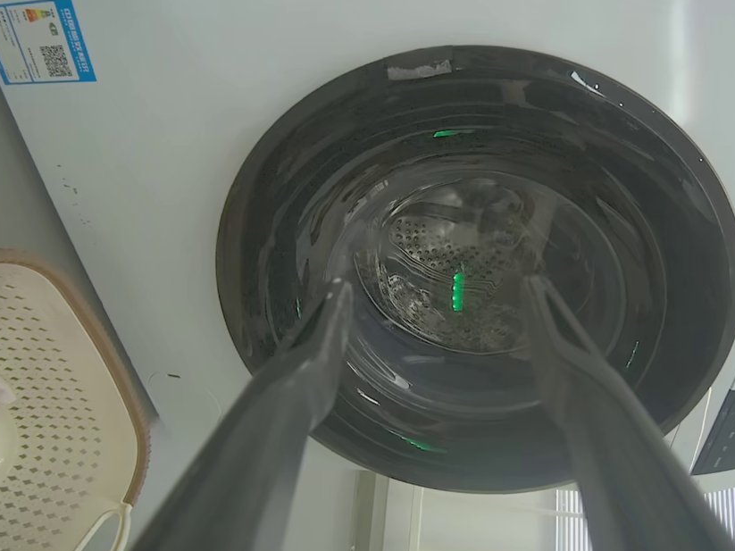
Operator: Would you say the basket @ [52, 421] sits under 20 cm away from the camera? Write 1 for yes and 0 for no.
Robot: 0
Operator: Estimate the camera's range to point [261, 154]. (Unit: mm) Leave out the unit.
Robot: 397
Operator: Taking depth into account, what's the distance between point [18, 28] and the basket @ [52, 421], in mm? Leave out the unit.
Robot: 394
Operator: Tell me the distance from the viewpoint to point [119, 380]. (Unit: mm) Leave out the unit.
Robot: 470
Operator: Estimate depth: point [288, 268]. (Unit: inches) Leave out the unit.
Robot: 17.9
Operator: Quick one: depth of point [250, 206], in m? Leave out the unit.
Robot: 0.418
